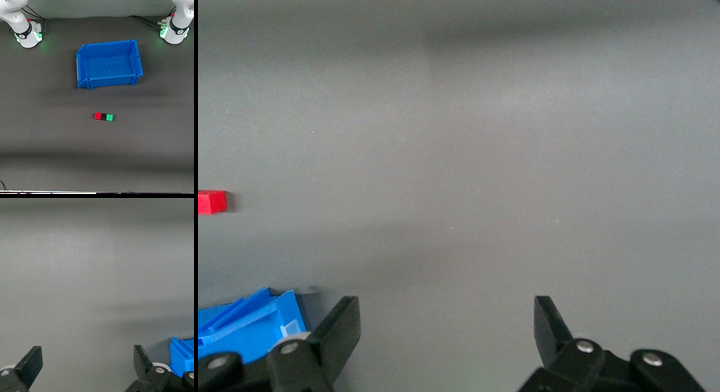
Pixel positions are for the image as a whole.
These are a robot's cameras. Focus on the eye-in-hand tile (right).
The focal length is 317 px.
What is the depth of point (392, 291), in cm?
59.8
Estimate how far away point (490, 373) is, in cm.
63.3
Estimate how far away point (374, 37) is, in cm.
51.0
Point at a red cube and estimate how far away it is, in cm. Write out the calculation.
Location: (211, 202)
Edge pixels: (213, 189), (213, 214)
Span in the image = 214 - 189 = 25 px
Actual span ≈ 4.3 cm
Depth = focal length × actual span / span in the image = 317 × 4.3 / 25 = 54.5 cm
